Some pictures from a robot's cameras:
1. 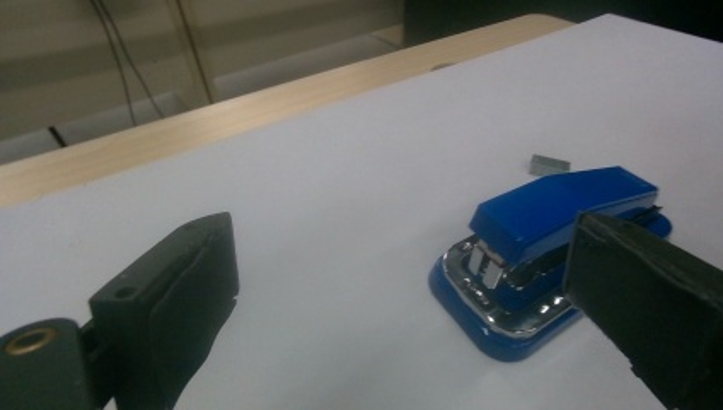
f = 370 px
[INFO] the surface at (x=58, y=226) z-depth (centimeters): 21.9
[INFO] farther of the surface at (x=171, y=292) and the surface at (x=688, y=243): surface at (x=688, y=243)
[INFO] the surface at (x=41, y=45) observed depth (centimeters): 97.2
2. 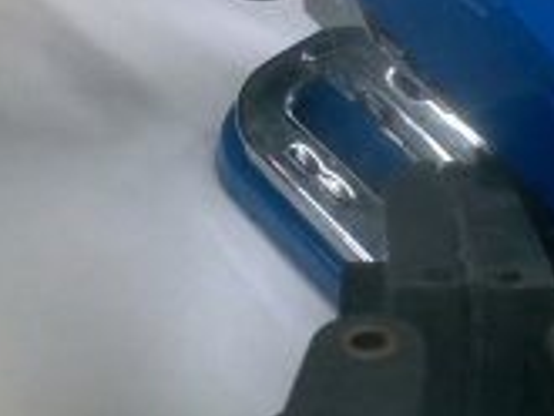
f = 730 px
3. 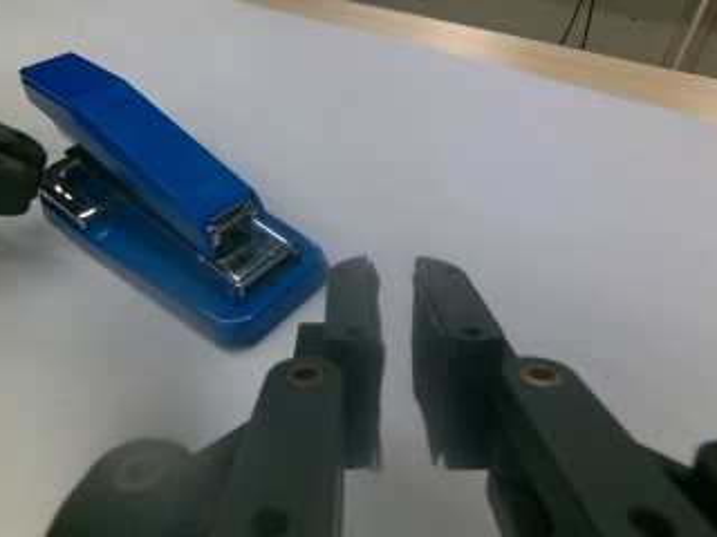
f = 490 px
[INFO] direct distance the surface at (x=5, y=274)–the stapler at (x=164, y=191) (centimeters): 8.7
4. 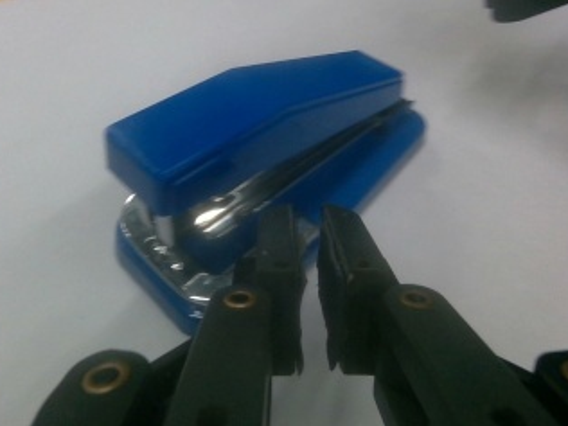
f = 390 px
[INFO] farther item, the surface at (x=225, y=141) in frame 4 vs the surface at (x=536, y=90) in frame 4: surface at (x=536, y=90) in frame 4
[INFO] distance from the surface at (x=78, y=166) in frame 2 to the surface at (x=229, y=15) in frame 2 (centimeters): 4.8
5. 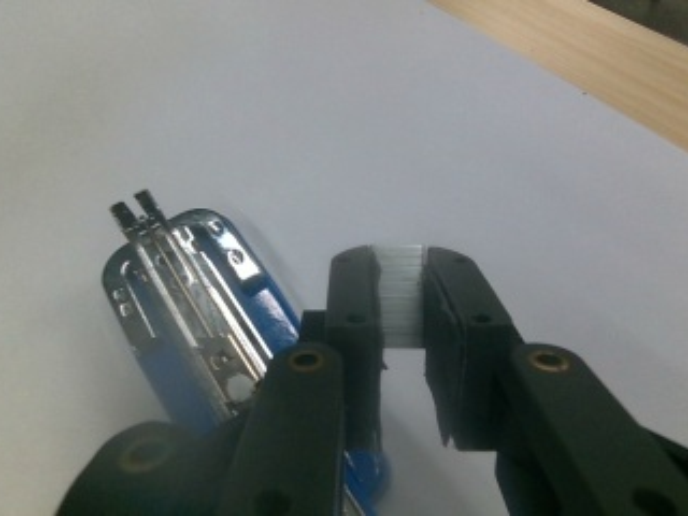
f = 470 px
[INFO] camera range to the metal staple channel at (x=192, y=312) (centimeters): 15.6
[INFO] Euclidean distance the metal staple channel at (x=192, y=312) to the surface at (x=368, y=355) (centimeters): 9.8
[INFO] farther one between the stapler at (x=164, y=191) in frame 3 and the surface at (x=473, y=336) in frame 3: stapler at (x=164, y=191) in frame 3
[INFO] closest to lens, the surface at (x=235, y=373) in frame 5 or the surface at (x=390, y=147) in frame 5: surface at (x=235, y=373) in frame 5
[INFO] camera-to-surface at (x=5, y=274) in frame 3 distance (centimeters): 18.6
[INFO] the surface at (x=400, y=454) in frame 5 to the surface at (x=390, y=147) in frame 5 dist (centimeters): 13.9
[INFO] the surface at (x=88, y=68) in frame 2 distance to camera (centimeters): 15.6
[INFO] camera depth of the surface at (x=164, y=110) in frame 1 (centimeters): 126.4
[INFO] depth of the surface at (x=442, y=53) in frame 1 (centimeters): 44.5
